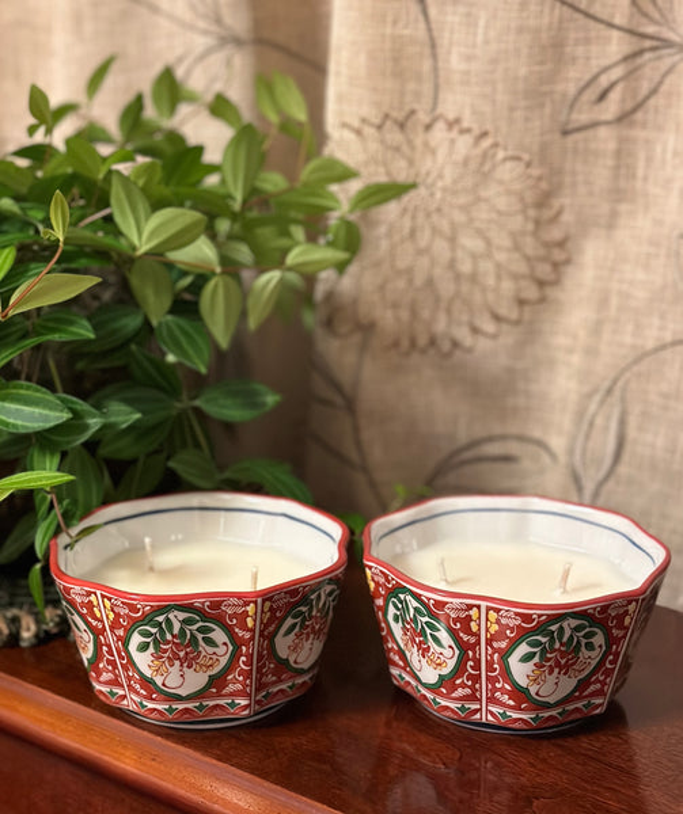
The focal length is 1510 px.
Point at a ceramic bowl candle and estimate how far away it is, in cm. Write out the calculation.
Position in the image: (511, 605)
Opposite edges: (372, 597), (649, 613)
Size in the image = sqrt((649 - 372)**2 + (613 - 597)**2) = 277 px
Physical size ~ 11.2 cm
Distance = focal length * physical size / size in the image = 1510 * 11.2 / 277 = 61.1 cm
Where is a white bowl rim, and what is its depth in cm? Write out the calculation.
Position in the image: (523, 508)
Opposite edges: (363, 532), (670, 554)
Size in the image = sqrt((670 - 363)**2 + (554 - 532)**2) = 308 px
Physical size ~ 14.0 cm
Distance = focal length * physical size / size in the image = 1510 * 14.0 / 308 = 68.6 cm
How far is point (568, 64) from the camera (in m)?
0.721
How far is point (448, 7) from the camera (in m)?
0.741
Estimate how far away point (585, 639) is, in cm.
59.1
